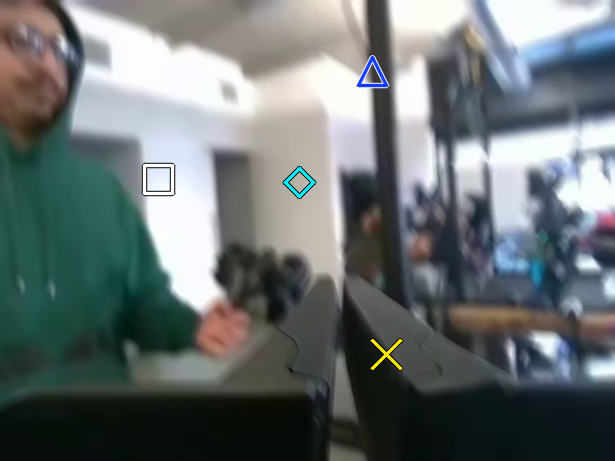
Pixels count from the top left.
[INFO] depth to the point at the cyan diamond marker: 4.76 meters
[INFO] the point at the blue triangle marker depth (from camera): 0.71 meters
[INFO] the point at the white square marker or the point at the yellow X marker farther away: the point at the white square marker
